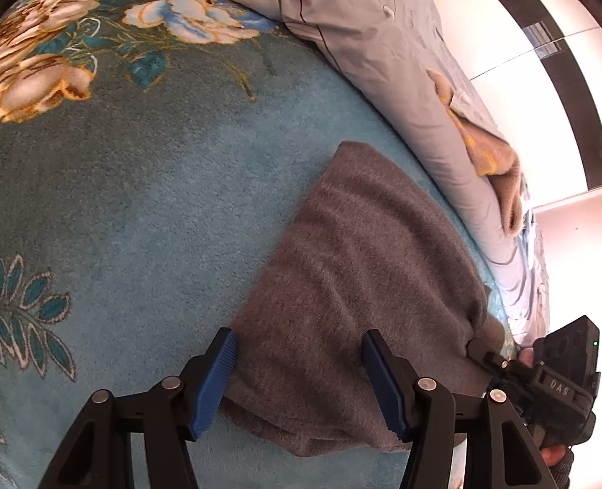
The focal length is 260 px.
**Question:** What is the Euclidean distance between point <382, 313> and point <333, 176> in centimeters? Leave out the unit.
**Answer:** 9.1

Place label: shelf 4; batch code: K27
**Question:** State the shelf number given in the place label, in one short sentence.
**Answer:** The place label gives shelf 4.

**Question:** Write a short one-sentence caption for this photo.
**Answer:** Black gripper jaws reach toward a folded brown cloth on a teal floral surface.

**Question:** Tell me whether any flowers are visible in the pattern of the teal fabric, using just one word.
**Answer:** Yes

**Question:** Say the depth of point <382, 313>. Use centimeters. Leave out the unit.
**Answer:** 13.0

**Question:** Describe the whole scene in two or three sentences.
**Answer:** A folded brownish-grey cloth lies on a teal fabric surface decorated with flowers and leaves. Black gripper jaws with blue inner pads are positioned over the cloth, and part of another black device is visible at the right. Bunched grey fabric and a brown cloth with yellow markings lie along the upper right, next to a glossy white surface with a dark band.

